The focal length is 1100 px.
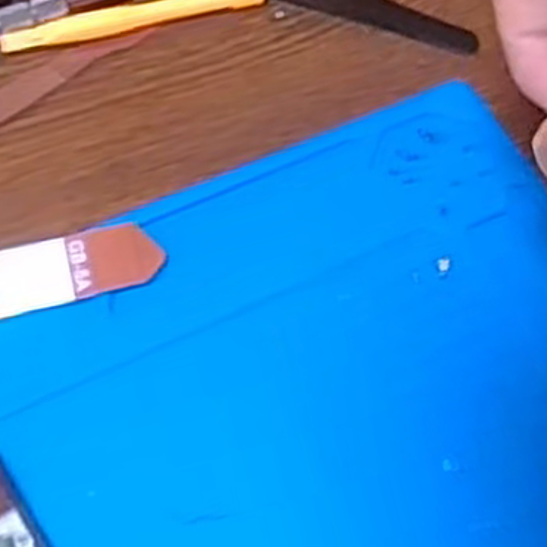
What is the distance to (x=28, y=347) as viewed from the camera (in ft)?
0.959

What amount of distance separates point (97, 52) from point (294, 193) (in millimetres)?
82

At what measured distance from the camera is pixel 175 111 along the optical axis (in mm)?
339

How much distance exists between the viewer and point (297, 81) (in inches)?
13.58

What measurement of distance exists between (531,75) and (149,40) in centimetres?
15.1

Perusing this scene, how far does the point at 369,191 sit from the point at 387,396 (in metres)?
0.064

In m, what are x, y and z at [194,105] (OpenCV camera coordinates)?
(-0.024, -0.052, 0.340)

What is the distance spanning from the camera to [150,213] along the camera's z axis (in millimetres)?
315

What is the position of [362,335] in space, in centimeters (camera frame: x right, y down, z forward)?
(2.4, 1.7, 29.7)

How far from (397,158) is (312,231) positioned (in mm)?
37

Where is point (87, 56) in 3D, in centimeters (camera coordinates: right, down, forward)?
(-5.8, -6.8, 34.7)

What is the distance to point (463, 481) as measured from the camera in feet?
0.913

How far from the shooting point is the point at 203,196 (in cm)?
32.0

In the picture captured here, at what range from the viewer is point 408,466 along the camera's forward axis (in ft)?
0.917

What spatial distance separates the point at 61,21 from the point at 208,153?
0.067 m

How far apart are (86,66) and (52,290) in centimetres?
8.2

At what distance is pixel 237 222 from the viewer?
31.3 cm

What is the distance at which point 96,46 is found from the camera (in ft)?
1.141
